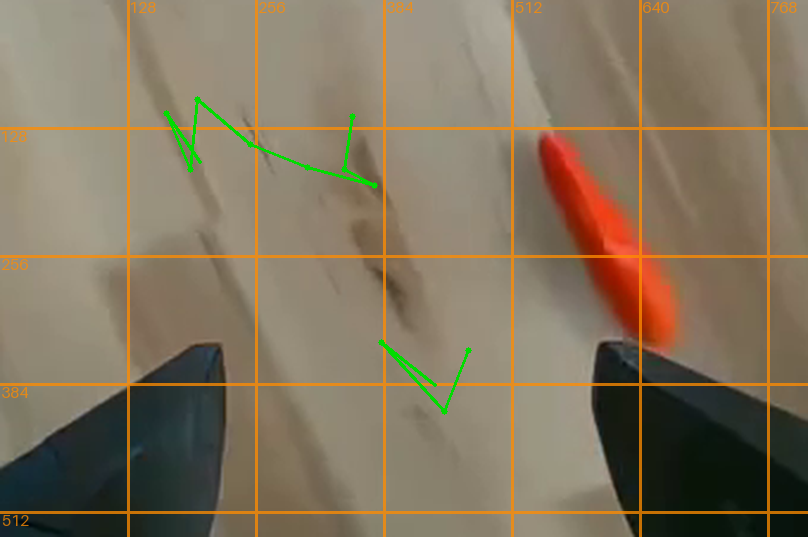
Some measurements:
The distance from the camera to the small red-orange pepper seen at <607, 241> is 7.2 in.
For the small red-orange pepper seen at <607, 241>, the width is 0.6 in.
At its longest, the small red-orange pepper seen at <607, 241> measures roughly 2.4 in.
